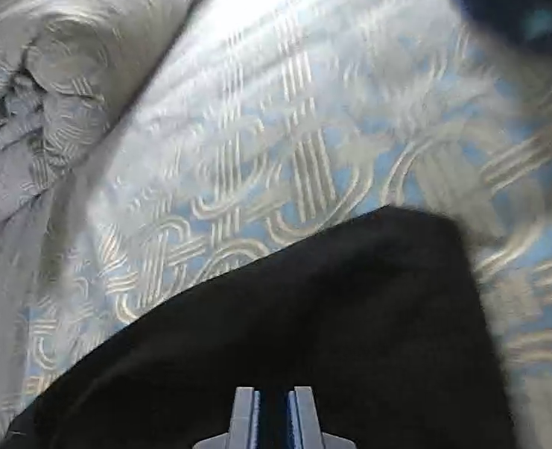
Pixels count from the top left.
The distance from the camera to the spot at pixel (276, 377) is 0.16 metres.
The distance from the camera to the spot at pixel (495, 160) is 0.18 metres.
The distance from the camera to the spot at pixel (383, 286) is 0.16 metres.
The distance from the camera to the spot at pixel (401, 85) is 0.25 metres.
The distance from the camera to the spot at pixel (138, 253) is 0.33 metres.
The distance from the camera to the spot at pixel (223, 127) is 0.36 metres.
